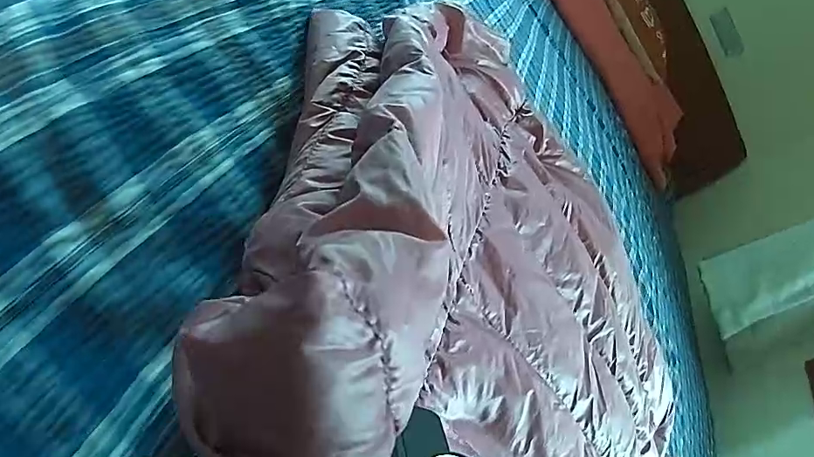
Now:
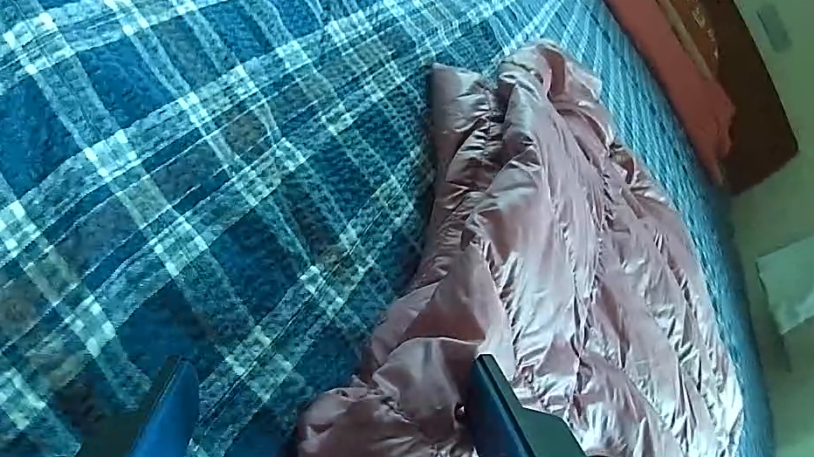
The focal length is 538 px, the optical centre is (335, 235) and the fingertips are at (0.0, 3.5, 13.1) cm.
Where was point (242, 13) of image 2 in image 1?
out of view
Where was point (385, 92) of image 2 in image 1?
[215, 40]
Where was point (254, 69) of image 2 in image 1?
[40, 7]
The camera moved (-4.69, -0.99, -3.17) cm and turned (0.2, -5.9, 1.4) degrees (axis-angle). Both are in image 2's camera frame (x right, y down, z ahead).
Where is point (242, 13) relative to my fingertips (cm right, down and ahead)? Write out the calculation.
Same point in image 1: out of view, so can't triangulate
Estimated depth: about 17.2 cm
Right of the camera: about -3.2 cm
Down from the camera: about -7.6 cm
From the fingertips = (right, down, depth) - fingertips = (-3.2, -7.6, 17.2) - (0.0, 3.5, 13.1) = (-3.2, -11.1, 4.1) cm
Between the fingers? no
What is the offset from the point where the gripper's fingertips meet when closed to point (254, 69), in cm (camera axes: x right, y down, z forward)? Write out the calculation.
Same point in image 1: (40, 7)
Lens distortion: too large to triangulate
Estimated depth: about 16.7 cm
Right of the camera: about -2.6 cm
Down from the camera: about -5.4 cm
From the fingertips = (right, down, depth) - fingertips = (-2.6, -5.4, 16.7) - (0.0, 3.5, 13.1) = (-2.6, -8.9, 3.6) cm
Between the fingers? no
